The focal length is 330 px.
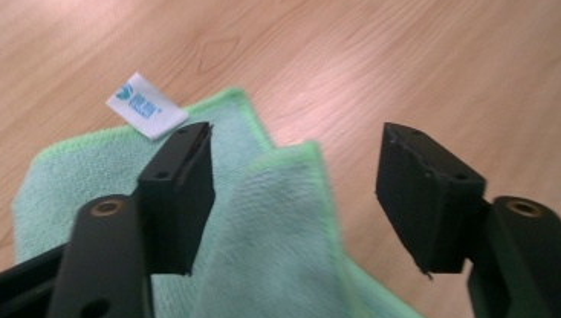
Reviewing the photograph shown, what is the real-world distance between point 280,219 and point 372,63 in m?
0.101

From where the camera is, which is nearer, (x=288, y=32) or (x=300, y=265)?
(x=300, y=265)

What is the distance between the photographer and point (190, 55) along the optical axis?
0.182 m

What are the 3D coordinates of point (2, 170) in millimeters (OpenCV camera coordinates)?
(-136, 6, 159)

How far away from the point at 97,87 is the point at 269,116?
0.094 metres

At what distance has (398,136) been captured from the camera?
0.097m

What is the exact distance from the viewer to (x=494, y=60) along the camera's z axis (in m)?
0.188

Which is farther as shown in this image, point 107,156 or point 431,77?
point 431,77

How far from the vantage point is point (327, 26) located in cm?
19.0

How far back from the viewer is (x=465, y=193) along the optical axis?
2.91 inches

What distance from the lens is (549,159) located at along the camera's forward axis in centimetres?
17.1

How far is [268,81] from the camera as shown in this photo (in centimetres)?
17.8

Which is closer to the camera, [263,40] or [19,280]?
[19,280]

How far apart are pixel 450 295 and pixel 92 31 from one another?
0.229 meters

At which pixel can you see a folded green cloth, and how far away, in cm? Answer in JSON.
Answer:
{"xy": [272, 230], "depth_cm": 14.6}

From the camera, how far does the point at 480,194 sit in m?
0.074

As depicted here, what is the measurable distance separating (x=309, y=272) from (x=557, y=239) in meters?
0.090

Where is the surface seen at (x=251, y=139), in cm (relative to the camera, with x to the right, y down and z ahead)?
(-1.5, -1.0, 16.6)
